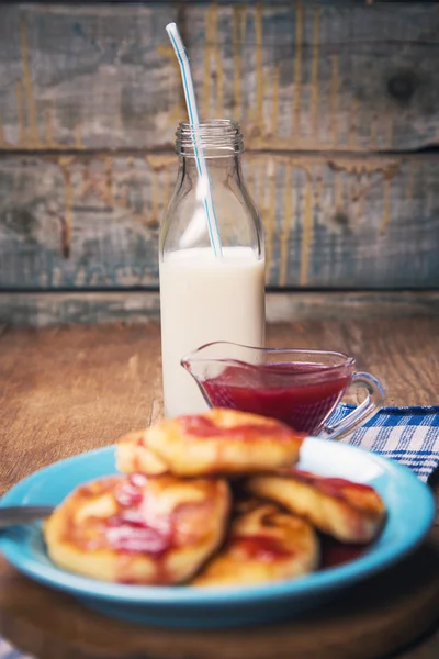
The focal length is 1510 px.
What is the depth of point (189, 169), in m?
1.019
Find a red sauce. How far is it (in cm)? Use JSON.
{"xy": [282, 391], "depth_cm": 87.0}
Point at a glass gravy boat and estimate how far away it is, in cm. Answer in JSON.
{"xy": [284, 386], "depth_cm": 87.2}
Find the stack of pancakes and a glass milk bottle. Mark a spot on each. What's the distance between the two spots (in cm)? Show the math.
Stack of pancakes: at (209, 507), depth ~ 67.6 cm
Glass milk bottle: at (197, 265), depth ~ 101.4 cm
Offset across the image ~ 12.3 cm
Depth offset = 101.4 - 67.6 = 33.8 cm
Distance = sqrt(offset across the image**2 + depth offset**2) = sqrt(12.3**2 + 33.8**2) = 36.0 cm
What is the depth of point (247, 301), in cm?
102.2
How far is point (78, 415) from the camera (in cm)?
107.6
